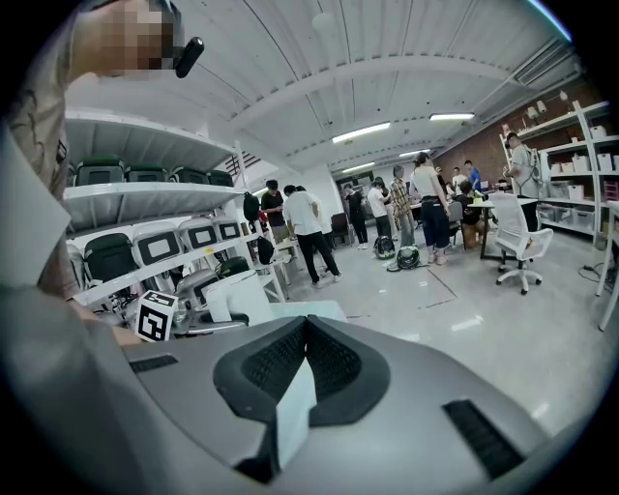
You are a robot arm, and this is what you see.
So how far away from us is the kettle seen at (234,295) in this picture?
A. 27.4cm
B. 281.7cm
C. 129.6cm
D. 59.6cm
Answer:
A
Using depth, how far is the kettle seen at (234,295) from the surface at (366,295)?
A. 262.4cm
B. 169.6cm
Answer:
B
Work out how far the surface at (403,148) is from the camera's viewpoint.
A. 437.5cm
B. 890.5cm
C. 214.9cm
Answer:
A
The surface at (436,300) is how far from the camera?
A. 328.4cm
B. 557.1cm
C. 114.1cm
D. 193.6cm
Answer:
C
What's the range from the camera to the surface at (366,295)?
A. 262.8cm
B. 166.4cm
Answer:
B
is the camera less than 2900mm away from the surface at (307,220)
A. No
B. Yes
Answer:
B
